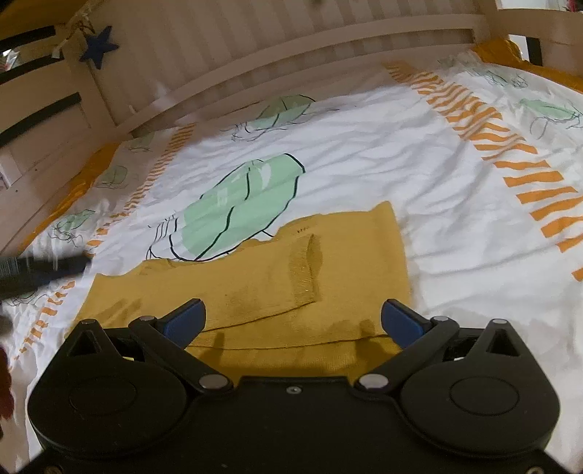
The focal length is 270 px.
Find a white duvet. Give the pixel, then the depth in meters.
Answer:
(383,157), 0.336 meters

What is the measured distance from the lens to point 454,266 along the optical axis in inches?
7.06

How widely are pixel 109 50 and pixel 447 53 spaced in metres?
1.438

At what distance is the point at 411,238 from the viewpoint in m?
0.219

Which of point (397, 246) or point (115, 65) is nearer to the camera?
point (397, 246)

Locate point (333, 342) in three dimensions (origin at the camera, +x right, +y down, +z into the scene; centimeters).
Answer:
(2.5, 6.7, 16.7)

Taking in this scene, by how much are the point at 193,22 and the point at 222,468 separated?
1.247 m

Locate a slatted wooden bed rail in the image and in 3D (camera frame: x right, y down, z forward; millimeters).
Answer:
[292,40], at (-10, -731, 806)

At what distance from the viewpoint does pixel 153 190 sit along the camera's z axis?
63.9 cm

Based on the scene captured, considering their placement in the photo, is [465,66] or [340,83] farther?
[340,83]

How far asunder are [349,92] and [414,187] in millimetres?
531

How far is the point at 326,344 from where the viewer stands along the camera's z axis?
6.60 inches

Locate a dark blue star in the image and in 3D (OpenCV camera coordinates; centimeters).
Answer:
(99, 46), at (-92.0, -90.8, 77.7)

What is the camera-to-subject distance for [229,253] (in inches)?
12.18

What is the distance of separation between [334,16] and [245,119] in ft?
1.761

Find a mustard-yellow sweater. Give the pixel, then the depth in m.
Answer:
[277, 281], 0.226 m

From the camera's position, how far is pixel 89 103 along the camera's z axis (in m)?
0.900

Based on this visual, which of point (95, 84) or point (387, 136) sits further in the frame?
point (95, 84)

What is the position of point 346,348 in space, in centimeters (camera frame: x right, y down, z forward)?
(3.3, 6.9, 16.0)

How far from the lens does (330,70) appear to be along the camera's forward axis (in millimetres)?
859

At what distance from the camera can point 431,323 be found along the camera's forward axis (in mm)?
89
